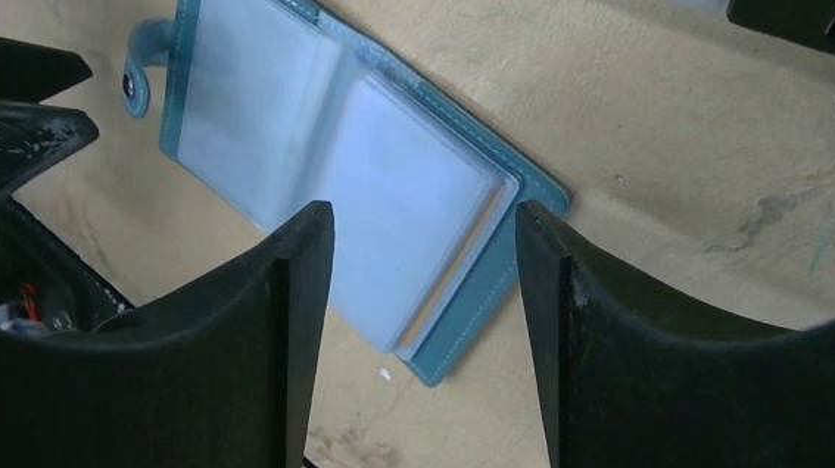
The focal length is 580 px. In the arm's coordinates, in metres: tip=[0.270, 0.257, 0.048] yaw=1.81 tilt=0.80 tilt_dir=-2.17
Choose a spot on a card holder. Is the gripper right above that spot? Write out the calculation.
Card holder: at (333, 174)
Going straight down, the gripper lands at: (469, 182)
Gap right in the picture ~ -0.055 m
Gap up in the picture ~ -0.009 m
Picture right, in the arm's axes = (cos(yaw), sin(yaw)) = (cos(1.81), sin(1.81)) = (-0.237, 0.972)
Picture up, in the arm's axes = (-sin(yaw), cos(yaw)) = (-0.972, -0.237)
Move = gap right * picture right + gap up * picture up = -0.055 * (-0.237, 0.972) + (-0.009) * (-0.972, -0.237) = (0.022, -0.051) m
New position = tip + move = (0.270, 0.257) + (0.022, -0.051) = (0.292, 0.206) m
Distance to move = sqrt(0.022**2 + (-0.051)**2) = 0.056 m
Lined up (within 0.02 m)? 0.056 >= 0.02, so no
